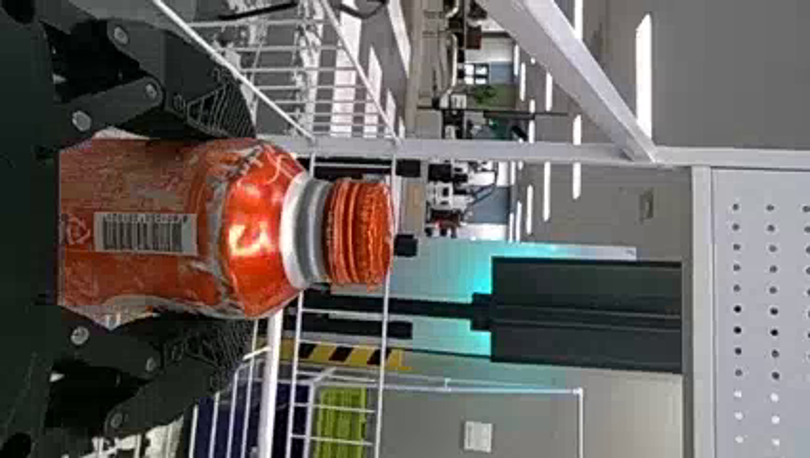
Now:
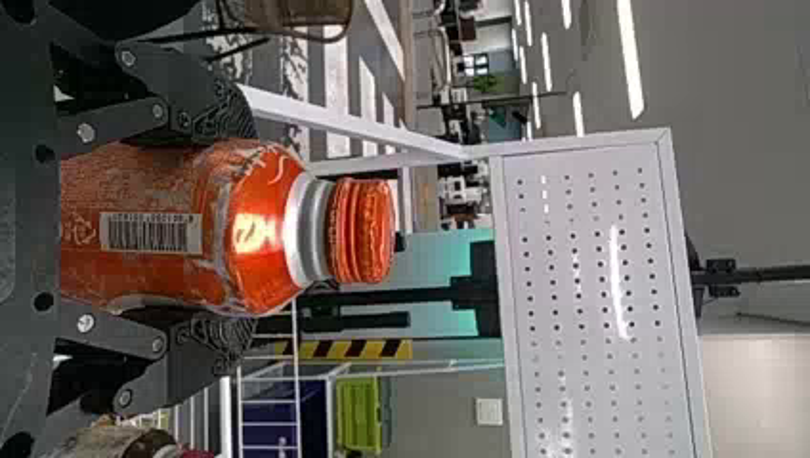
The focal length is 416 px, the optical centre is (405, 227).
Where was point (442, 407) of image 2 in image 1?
[428, 426]
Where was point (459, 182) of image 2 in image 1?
[447, 188]
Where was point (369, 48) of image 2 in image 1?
[381, 41]
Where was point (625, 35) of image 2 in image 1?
[639, 64]
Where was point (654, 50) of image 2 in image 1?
[667, 83]
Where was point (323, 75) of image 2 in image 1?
[334, 59]
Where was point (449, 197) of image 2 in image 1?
[436, 202]
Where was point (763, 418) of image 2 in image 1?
out of view
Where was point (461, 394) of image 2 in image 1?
[451, 414]
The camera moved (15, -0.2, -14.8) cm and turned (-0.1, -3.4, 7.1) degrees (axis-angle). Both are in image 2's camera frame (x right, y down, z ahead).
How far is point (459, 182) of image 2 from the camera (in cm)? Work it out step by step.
Same point in image 1: (447, 188)
Lens distortion: small
With the camera's turn undone = (447, 188) rotated by (0.1, 3.4, -7.1) degrees = (467, 181)
Disparity in x = 467 − 459 = 8 px, too small to triangulate
Depth ≈ 758.8 cm
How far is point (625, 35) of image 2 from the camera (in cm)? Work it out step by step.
Same point in image 1: (639, 64)
Lens distortion: small
With the camera's turn undone = (639, 64) rotated by (0.1, 3.4, -7.1) degrees = (650, 27)
Disparity in x = 650 − 625 = 25 px
Pixels from centre = 650 − 405 = 245 px
Depth = (focal length × move right − pixels from centre × move ahead) ÷ disparity = (416 × 15 − 245 × (-14.8)) ÷ 25 = (6240 − (-3626)) ÷ 25 = 9866 ÷ 25 = 394.6 cm
